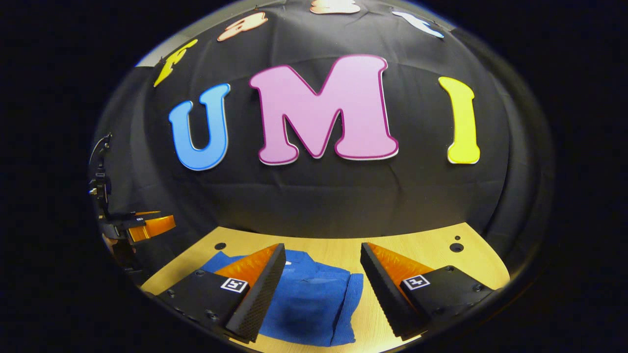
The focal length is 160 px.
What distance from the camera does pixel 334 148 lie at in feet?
1.179

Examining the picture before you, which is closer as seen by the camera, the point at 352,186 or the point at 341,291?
the point at 341,291

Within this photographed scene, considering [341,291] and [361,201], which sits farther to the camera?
[361,201]

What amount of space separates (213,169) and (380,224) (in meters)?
0.589

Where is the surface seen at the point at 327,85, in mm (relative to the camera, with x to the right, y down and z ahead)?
(25, -252, 302)

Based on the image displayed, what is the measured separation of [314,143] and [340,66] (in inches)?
9.20

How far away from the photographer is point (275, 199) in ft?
1.529

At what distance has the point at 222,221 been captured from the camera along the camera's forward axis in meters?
0.594

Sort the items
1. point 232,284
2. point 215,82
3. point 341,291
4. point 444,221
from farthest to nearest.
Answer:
1. point 444,221
2. point 215,82
3. point 341,291
4. point 232,284

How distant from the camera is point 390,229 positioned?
0.457 metres

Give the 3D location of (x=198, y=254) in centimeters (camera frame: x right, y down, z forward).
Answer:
(-45.7, 32.6, 41.5)

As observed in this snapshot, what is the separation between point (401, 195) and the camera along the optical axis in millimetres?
388

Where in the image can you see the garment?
(309, 304)

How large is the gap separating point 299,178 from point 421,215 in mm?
403

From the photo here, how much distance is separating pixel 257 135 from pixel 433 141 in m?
0.458

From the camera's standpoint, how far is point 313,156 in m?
0.377

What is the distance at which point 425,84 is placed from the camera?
25.2cm

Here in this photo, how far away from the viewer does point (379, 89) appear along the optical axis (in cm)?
28.5
